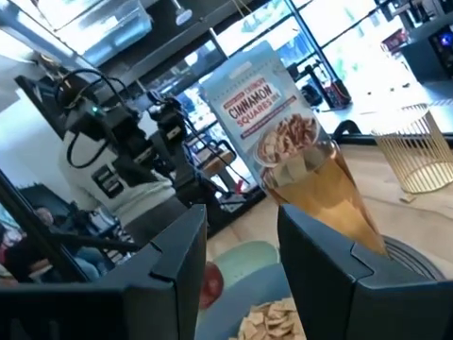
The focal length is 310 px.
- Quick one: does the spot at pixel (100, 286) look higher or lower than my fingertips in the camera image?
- In the camera image, the spot at pixel (100, 286) appears lower than the fingertips.
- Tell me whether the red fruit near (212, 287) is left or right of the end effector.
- It's left for the red fruit near (212, 287).
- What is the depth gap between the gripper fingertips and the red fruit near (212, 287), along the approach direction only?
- Approximately 25.7 cm.
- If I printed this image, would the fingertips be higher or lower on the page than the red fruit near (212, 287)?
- The fingertips are higher in the image.
